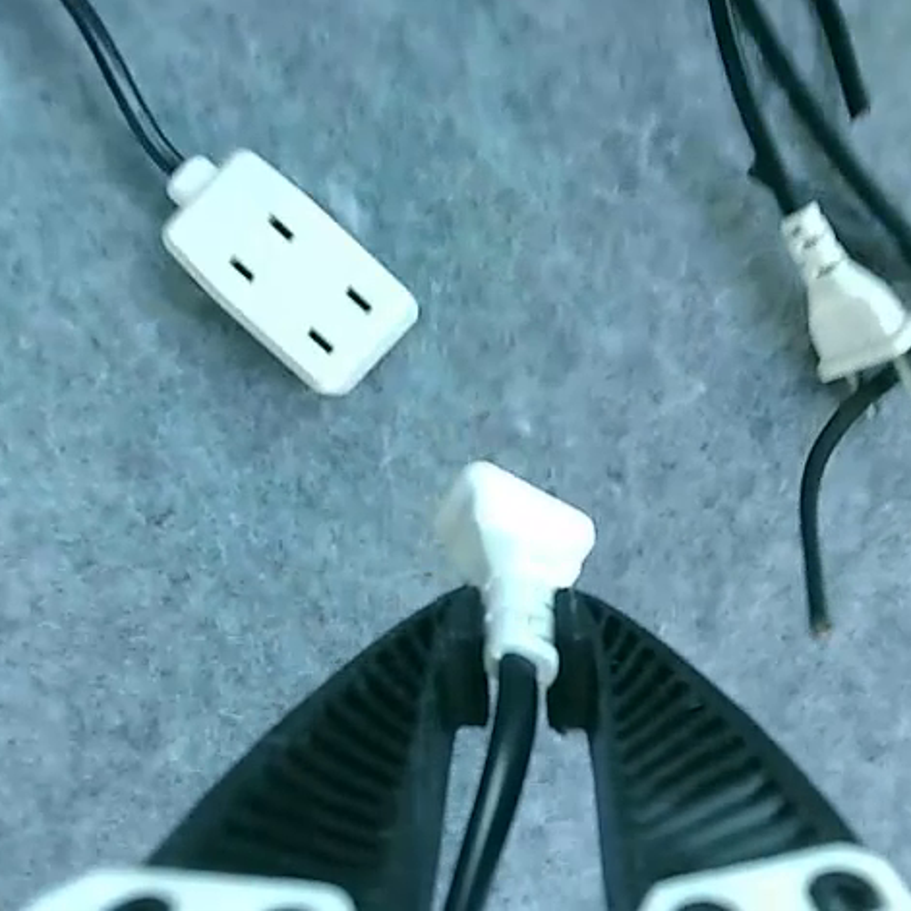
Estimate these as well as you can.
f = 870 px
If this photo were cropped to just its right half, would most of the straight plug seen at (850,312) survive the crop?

Yes.

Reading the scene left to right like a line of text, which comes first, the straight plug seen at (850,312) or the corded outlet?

The corded outlet.

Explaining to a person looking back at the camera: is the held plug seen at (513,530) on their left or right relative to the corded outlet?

Left.

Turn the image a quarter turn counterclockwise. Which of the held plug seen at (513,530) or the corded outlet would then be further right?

The held plug.

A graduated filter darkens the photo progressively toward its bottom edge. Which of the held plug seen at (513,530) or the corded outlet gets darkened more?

The held plug.

